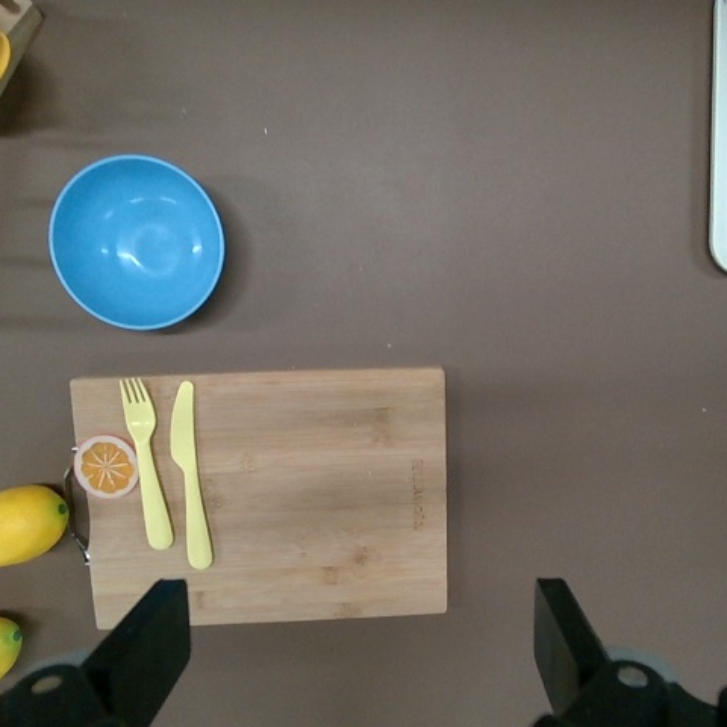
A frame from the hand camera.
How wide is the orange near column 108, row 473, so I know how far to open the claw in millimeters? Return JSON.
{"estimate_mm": 55}
